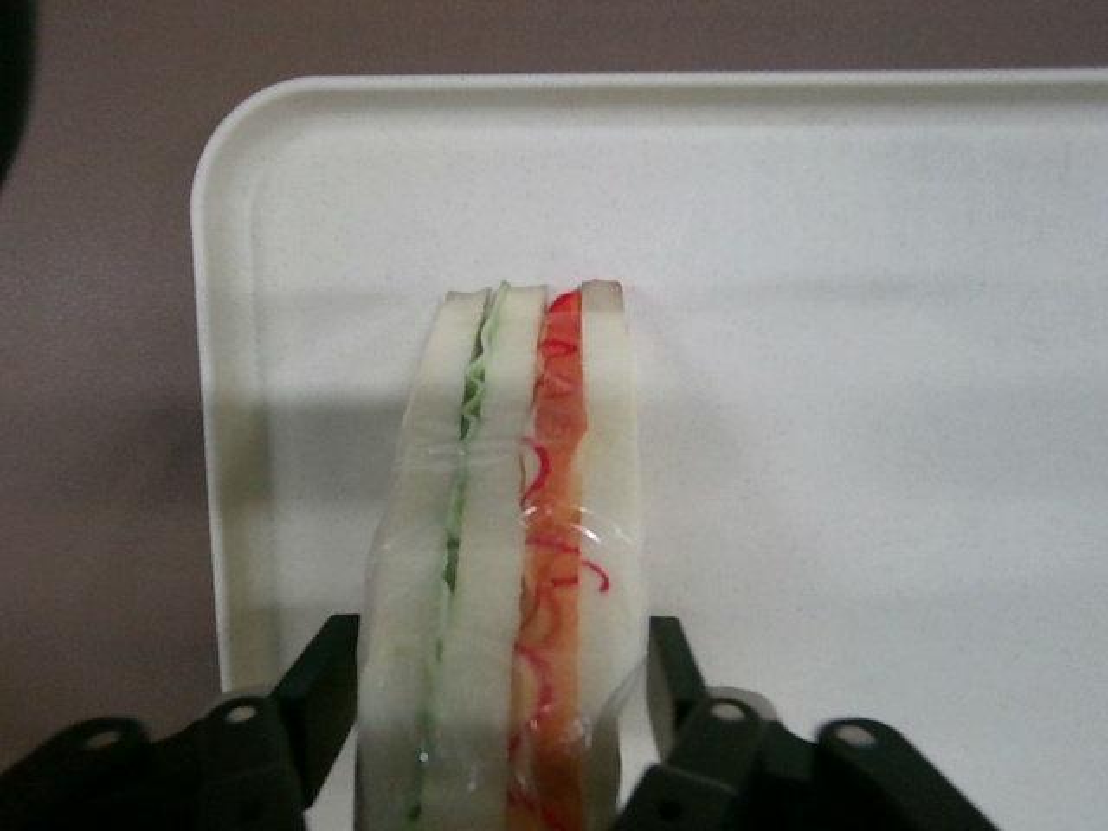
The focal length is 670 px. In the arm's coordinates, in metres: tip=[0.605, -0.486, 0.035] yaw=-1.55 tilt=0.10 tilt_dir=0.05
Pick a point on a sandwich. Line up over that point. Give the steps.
Sandwich: at (511, 554)
Going straight down, the gripper lands at: (508, 639)
Error right in the image ≈ 0.004 m
Error up in the image ≈ 0.030 m
Image right, in the arm's axes = (cos(yaw), sin(yaw)) = (cos(-1.55), sin(-1.55)) = (0.021, -1.000)
Image up, in the arm's axes = (-sin(yaw), cos(yaw)) = (1.000, 0.021)
Move = error right · image right + error up · image up = 0.004 · (0.021, -1.000) + 0.030 · (1.000, 0.021) = (0.030, -0.003) m
New position = tip + move = (0.605, -0.486) + (0.030, -0.003) = (0.635, -0.489) m
Distance to move = √(0.030² + (-0.003)²) = 0.030 m
Lined up before the move (within 0.02 m)? 0.030 ≥ 0.02, so no
